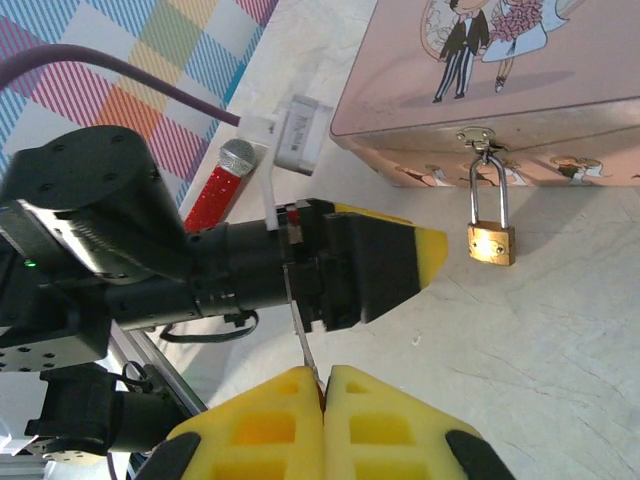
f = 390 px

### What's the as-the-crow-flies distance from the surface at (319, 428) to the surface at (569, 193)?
About 26cm

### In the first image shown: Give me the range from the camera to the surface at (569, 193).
About 25cm

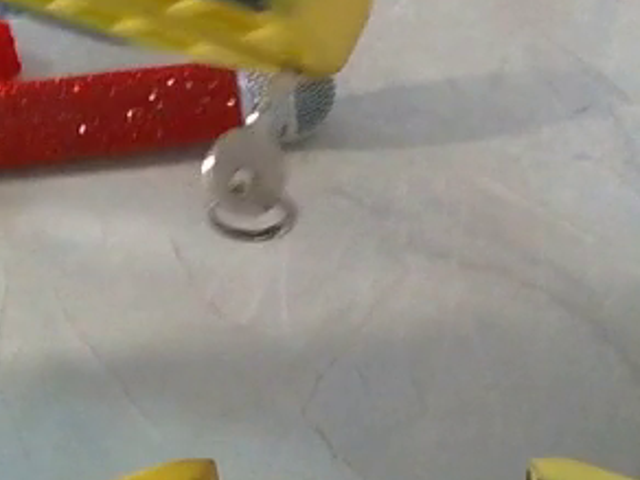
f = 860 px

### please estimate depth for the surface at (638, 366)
About 34cm

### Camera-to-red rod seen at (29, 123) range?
About 40cm

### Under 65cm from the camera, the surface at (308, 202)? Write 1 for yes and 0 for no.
1

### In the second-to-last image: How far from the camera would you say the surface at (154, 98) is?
About 69cm

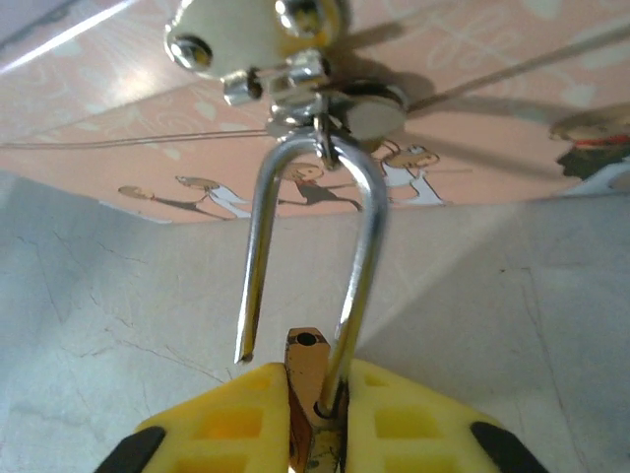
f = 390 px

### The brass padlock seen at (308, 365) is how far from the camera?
About 9cm

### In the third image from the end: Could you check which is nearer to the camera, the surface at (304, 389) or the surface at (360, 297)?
The surface at (304, 389)

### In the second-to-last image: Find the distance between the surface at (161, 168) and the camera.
About 42cm

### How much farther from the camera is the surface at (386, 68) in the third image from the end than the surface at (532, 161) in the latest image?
22cm

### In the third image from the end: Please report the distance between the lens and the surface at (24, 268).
About 21cm

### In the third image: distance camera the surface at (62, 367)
About 18cm

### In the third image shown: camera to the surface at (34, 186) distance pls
About 24cm

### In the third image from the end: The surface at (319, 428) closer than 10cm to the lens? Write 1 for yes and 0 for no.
1

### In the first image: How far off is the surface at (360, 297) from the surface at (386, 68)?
About 18cm

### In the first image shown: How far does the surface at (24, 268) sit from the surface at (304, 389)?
About 20cm

